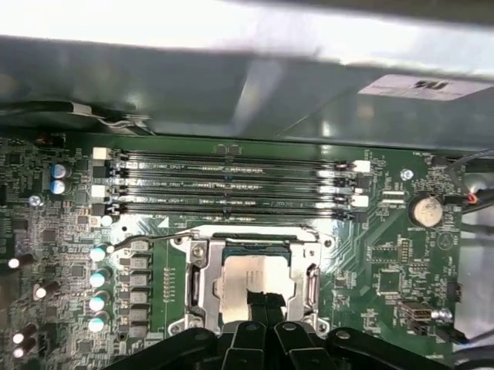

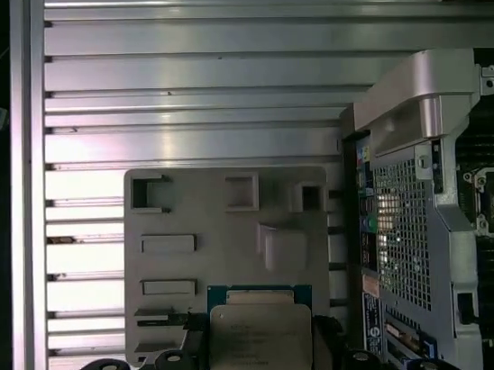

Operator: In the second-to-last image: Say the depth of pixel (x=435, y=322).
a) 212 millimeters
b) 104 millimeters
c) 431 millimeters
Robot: a)
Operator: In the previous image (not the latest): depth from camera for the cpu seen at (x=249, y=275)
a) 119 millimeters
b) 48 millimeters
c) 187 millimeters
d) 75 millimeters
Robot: c)
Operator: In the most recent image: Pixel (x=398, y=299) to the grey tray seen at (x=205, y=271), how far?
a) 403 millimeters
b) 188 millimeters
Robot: b)
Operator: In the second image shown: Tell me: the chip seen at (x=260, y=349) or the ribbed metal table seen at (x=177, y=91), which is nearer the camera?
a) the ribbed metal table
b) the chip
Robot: b)
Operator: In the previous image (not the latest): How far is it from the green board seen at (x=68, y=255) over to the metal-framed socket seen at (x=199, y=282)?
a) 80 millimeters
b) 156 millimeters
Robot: a)
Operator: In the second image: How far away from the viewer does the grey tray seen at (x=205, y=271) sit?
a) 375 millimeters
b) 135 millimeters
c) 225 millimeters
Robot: a)
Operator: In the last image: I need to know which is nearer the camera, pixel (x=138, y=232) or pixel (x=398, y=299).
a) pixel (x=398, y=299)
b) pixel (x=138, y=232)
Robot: a)
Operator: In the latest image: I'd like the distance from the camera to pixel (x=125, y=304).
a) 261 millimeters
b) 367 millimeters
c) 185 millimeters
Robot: b)
